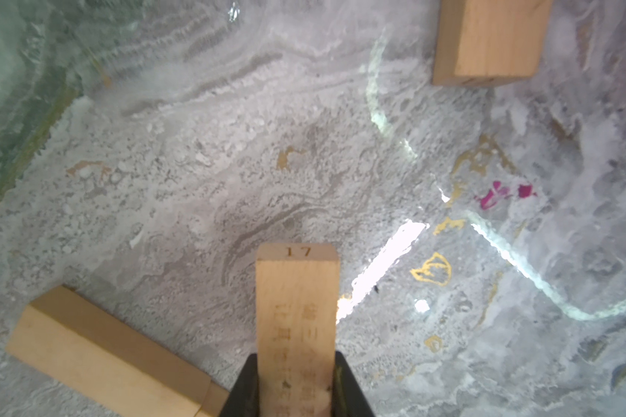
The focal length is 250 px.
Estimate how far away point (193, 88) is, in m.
0.09
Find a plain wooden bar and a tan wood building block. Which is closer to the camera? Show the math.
Plain wooden bar: pixel (74, 342), depth ≈ 9.6 cm
Tan wood building block: pixel (490, 41), depth ≈ 7.2 cm
Comparison: 7.2 < 9.6
Answer: tan wood building block
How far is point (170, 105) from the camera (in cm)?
8.9
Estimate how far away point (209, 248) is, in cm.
10.2
